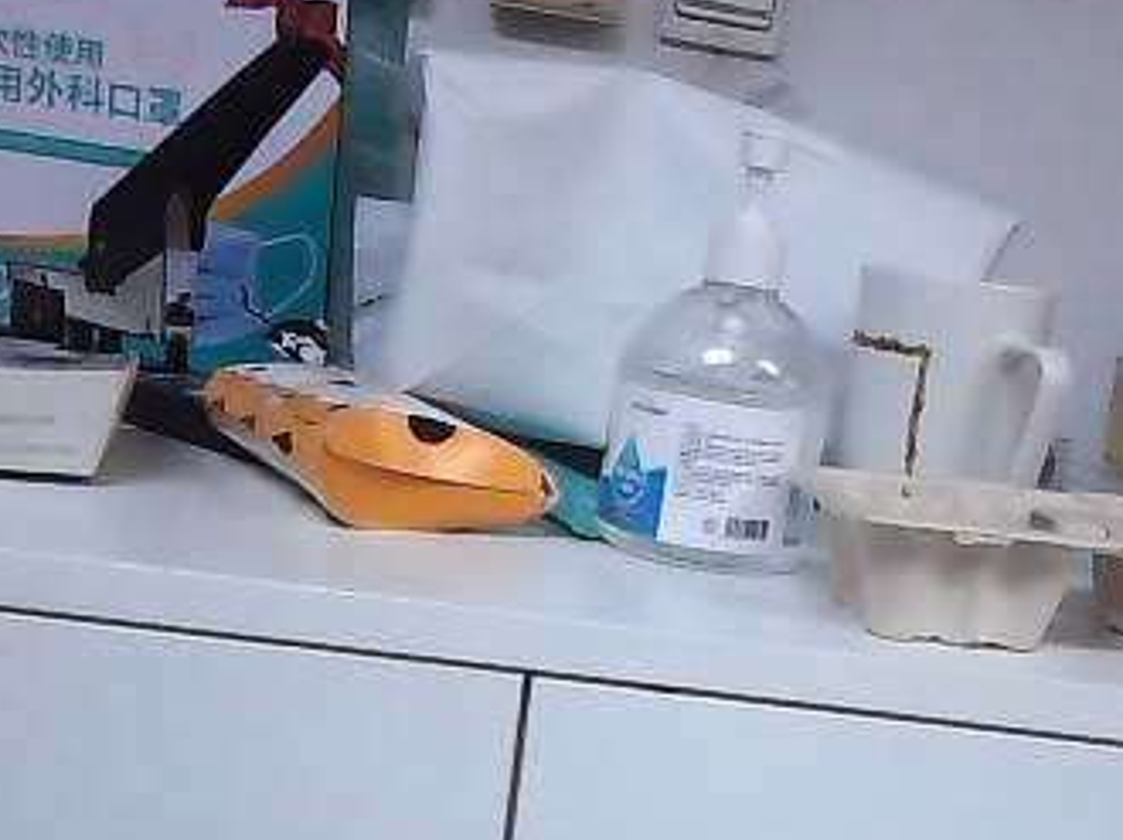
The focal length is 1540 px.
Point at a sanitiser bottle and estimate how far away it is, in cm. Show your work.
Location: (719, 416)
Endpoints: (693, 561), (766, 135)
Apparent size = √((766 - 693)² + (561 - 135)²) = 432 px
Actual size ≈ 16.1 cm
Depth = focal length × actual size / apparent size = 1540 × 16.1 / 432 = 57.4 cm
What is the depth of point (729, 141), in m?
0.69
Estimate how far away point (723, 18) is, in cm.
111.7
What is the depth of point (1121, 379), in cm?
97.5
